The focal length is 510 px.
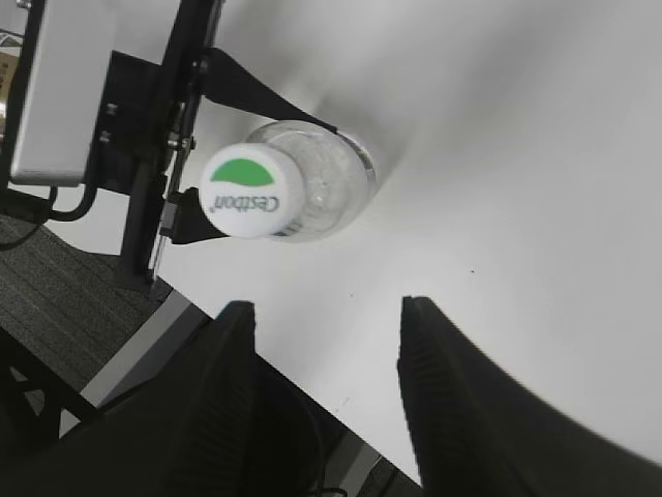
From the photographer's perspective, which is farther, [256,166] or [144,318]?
[144,318]

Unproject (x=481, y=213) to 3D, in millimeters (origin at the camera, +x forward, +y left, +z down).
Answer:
(318, -93, -10)

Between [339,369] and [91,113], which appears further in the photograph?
[339,369]

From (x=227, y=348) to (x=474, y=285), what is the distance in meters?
0.256

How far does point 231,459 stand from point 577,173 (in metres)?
0.275

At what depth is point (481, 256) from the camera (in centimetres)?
32.1

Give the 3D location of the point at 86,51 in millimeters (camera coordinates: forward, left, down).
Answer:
(163, 79, -57)

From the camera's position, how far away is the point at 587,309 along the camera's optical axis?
0.312 meters

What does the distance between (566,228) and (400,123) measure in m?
0.119

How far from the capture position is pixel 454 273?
32.6cm

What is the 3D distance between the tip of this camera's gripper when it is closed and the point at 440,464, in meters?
0.041

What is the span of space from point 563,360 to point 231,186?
0.842 ft

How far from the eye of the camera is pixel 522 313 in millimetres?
320

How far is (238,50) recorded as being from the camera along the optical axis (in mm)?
337

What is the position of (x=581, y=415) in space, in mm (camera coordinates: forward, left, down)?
(320, -156, 116)

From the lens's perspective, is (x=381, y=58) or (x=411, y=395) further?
(x=381, y=58)

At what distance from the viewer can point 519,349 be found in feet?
1.059

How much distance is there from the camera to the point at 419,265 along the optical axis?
0.330 meters

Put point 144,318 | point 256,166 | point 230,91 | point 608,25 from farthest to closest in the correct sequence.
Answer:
point 144,318, point 608,25, point 230,91, point 256,166

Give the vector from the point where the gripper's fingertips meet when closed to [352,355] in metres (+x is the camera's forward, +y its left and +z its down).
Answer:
(0.226, -0.014, 0.060)

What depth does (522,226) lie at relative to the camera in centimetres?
31.4

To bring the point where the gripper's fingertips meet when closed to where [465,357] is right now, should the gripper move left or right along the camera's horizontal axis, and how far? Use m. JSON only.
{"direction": "right", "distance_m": 0.024}

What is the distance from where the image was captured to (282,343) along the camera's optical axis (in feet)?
1.167

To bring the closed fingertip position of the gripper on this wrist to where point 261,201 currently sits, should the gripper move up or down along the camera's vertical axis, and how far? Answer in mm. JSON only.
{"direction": "up", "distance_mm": 34}

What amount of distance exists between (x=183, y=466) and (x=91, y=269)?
129.2 cm

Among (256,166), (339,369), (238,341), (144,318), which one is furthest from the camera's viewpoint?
(144,318)

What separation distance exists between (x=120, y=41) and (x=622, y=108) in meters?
0.323
